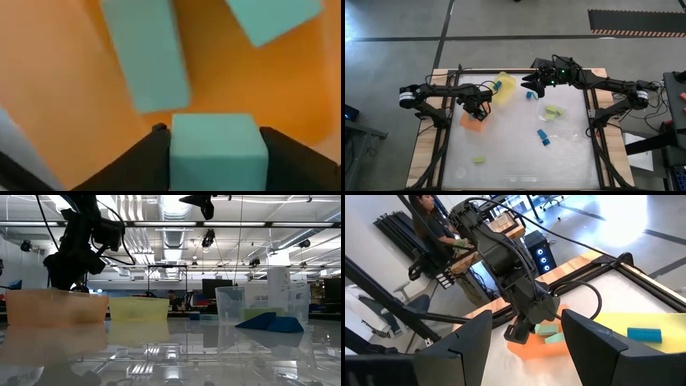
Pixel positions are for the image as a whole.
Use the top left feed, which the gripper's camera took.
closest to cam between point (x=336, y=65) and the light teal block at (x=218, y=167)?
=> The light teal block at (x=218, y=167) is in front.
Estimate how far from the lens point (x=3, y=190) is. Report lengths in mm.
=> Looks like 199 mm.
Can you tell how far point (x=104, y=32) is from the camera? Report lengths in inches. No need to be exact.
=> It's about 6 in away.
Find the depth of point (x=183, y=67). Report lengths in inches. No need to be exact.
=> Estimated at 6 in.
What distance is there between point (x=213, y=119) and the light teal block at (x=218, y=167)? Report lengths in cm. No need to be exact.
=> I get 2 cm.
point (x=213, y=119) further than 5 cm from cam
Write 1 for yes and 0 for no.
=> 1
